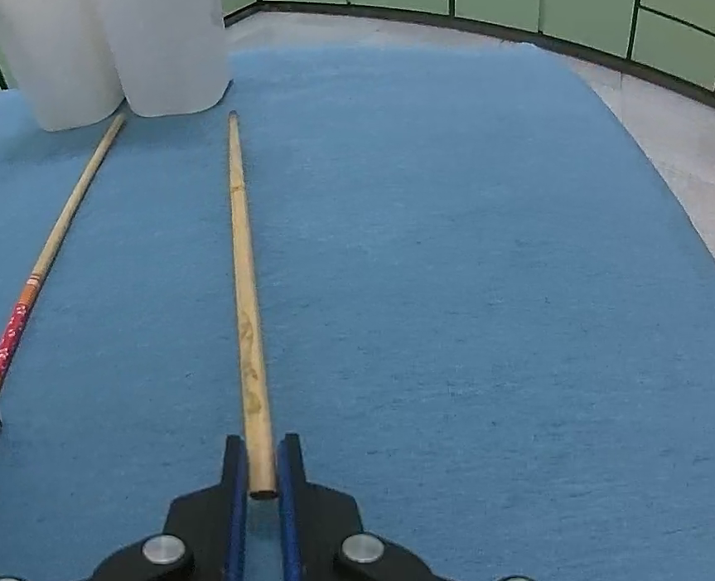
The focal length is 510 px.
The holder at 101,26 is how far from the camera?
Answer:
roughly 24.8 centimeters
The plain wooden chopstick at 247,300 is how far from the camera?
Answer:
roughly 16.7 centimeters
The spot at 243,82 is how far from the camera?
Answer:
roughly 32.3 centimeters
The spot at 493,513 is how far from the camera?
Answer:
roughly 12.8 centimeters
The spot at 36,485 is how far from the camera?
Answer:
roughly 13.0 centimeters
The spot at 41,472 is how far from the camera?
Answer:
roughly 13.3 centimeters
